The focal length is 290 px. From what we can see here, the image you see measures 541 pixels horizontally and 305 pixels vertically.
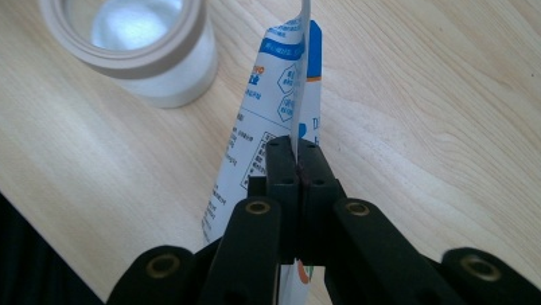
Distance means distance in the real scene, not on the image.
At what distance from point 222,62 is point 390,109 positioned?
0.476 ft

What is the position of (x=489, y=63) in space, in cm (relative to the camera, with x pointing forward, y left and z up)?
(25.6, -19.0, 7.7)

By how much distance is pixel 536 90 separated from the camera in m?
0.26

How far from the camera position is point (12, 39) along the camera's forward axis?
0.743ft

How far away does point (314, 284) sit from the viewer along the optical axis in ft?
0.75

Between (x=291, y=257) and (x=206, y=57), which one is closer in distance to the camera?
(x=291, y=257)

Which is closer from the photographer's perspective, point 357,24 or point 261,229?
point 261,229

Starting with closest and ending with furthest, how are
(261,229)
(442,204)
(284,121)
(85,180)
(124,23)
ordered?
(261,229)
(284,121)
(124,23)
(85,180)
(442,204)

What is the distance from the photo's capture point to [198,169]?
0.23m

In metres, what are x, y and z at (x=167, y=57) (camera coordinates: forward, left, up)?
(0.145, 0.052, 0.048)

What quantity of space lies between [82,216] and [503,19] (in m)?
0.39

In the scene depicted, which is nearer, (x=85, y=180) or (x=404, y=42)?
(x=85, y=180)

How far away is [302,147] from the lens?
0.365 feet

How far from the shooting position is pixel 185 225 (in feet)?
0.74

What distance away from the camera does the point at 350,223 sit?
6.8 cm

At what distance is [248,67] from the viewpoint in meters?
0.24

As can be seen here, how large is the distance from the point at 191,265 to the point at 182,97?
173mm

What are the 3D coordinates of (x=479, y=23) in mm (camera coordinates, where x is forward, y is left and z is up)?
(258, -184, 114)

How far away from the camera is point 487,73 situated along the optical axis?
25.5 cm

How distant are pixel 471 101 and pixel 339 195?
236 mm

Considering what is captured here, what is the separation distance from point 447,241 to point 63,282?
0.34m

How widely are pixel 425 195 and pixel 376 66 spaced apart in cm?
11.5

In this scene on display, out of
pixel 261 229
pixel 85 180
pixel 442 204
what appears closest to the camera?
pixel 261 229
